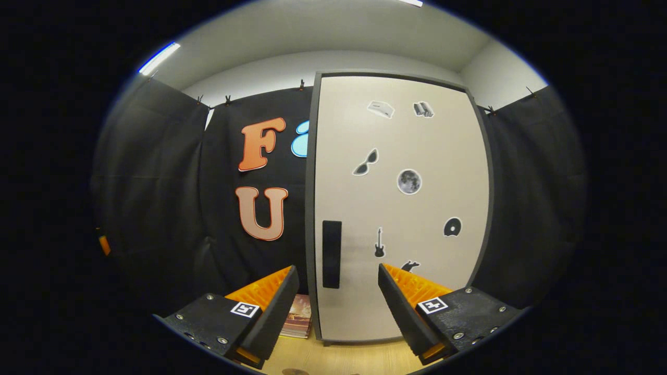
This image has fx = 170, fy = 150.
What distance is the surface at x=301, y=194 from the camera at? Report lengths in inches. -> 32.1 inches
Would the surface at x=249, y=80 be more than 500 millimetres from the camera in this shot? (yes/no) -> yes
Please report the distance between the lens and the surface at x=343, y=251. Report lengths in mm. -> 299 millimetres
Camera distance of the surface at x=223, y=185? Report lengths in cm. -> 85.0 centimetres
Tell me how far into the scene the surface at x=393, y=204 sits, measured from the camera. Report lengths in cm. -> 29.5 centimetres
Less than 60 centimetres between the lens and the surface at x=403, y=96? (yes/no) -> yes
